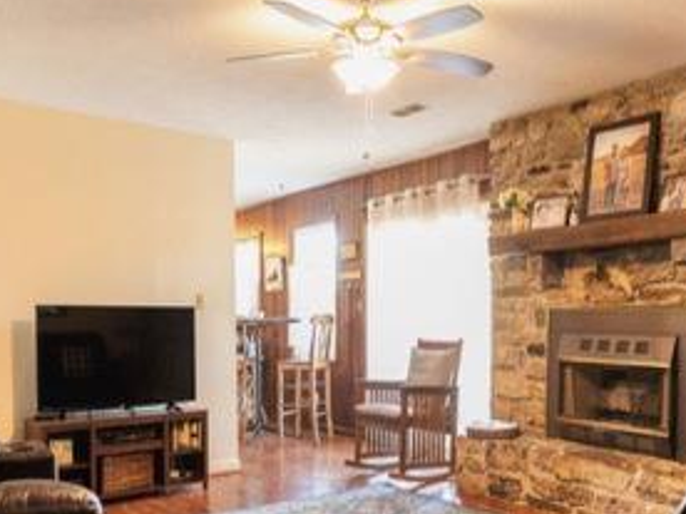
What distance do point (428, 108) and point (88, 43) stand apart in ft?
6.55

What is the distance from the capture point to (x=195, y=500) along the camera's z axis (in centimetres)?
443

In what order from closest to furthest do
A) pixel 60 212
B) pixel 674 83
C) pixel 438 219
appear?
1. pixel 674 83
2. pixel 60 212
3. pixel 438 219

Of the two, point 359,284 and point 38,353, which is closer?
point 38,353

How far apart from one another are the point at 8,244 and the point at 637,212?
143 inches

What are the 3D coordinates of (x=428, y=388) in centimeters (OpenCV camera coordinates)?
(61, 93, 505)

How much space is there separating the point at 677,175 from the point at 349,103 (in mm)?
1953

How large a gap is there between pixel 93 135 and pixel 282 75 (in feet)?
4.94

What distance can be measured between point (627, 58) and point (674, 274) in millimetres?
1134

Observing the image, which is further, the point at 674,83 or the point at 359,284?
the point at 359,284

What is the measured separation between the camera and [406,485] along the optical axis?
188 inches

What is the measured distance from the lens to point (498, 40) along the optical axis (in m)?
3.62

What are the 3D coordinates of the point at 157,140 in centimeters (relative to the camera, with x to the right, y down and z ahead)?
(-121, -74, 522)

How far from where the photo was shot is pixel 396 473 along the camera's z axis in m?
5.09

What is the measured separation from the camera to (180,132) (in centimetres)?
529

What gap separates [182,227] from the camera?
17.3 ft

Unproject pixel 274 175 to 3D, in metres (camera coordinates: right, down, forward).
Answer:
(-0.57, -0.68, 6.81)

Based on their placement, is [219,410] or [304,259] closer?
[219,410]

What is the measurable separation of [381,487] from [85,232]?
8.16ft

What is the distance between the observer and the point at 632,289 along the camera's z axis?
404cm

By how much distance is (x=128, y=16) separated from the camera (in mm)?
3424

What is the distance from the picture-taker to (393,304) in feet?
20.7

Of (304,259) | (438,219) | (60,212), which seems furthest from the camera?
(304,259)
